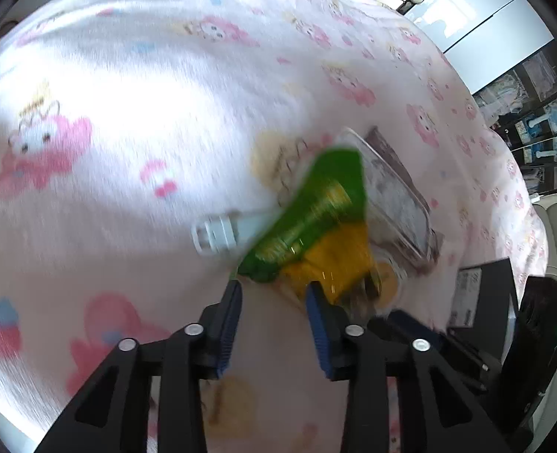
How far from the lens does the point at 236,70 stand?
16.0cm

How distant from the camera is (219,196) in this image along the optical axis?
0.14 metres

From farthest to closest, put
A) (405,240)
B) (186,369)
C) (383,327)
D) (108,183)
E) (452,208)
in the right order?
(452,208) → (405,240) → (383,327) → (108,183) → (186,369)

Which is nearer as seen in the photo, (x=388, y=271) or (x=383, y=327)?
(x=383, y=327)

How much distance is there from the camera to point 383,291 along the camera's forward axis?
18.8 cm

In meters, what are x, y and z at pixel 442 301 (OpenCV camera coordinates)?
(0.218, 0.098, 0.233)

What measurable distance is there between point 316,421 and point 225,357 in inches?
4.88

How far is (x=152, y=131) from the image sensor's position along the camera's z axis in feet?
0.41

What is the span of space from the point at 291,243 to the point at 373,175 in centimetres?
11.0

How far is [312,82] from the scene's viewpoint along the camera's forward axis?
0.659 ft

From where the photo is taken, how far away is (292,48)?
216 millimetres

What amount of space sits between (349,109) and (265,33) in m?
0.14

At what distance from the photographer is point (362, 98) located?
243 mm

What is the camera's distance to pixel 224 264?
13.4 centimetres

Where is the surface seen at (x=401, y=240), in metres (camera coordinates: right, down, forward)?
(0.116, 0.013, 0.193)

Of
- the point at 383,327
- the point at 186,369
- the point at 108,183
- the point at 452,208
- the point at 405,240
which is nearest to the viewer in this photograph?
the point at 186,369

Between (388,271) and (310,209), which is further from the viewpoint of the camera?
(388,271)

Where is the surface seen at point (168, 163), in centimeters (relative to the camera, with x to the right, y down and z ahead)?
(-6.8, -4.0, 12.8)

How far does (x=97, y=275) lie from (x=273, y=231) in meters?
0.10

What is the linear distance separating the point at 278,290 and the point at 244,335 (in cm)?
3.8

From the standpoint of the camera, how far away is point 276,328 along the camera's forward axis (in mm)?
137

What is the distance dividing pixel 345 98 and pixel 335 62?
9.5 cm

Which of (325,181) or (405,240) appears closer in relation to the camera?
(325,181)
